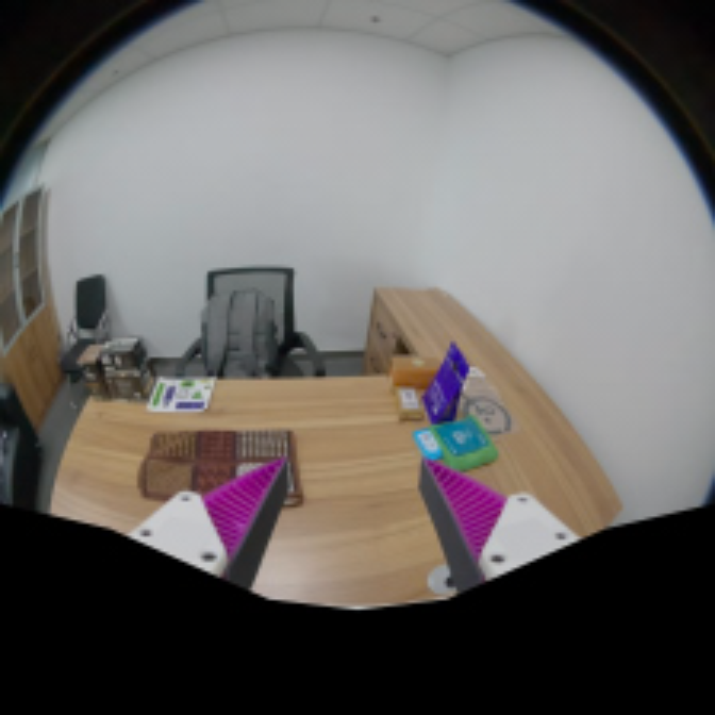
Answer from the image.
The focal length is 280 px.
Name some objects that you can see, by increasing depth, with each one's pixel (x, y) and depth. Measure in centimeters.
1. brown patchwork mat: [177, 461], 46.6 cm
2. small cardboard box: [122, 384], 54.3 cm
3. green book: [464, 445], 61.2 cm
4. blue card: [426, 442], 62.2 cm
5. white green booklet: [183, 394], 65.5 cm
6. purple box: [442, 397], 68.4 cm
7. small cardboard box: [410, 403], 71.0 cm
8. small cardboard box: [416, 371], 77.1 cm
9. gray backpack: [237, 330], 105.0 cm
10. black office chair: [276, 282], 119.4 cm

